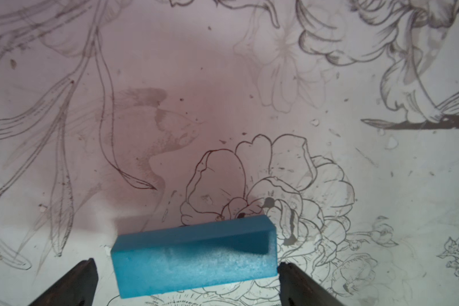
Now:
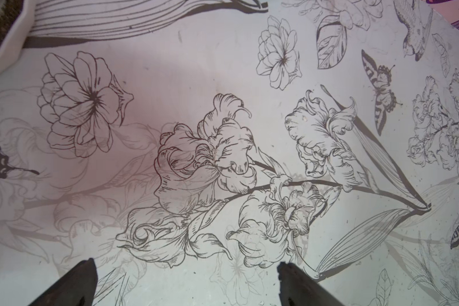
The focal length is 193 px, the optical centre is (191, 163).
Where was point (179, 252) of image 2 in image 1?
out of view
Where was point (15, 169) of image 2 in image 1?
out of view
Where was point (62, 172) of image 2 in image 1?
out of view
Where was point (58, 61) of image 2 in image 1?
out of view
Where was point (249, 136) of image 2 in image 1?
out of view
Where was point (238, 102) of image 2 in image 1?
out of view
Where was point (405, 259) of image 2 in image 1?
out of view
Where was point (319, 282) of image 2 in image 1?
[438, 130]
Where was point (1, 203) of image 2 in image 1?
out of view
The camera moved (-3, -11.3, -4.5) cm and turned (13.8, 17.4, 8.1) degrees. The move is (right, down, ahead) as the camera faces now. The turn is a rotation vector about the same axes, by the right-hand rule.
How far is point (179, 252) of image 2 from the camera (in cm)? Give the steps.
In image 1: out of view, so can't triangulate
Depth ≈ 14.3 cm
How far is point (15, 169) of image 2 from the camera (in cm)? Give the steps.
In image 1: out of view, so can't triangulate
Depth ≈ 11.0 cm
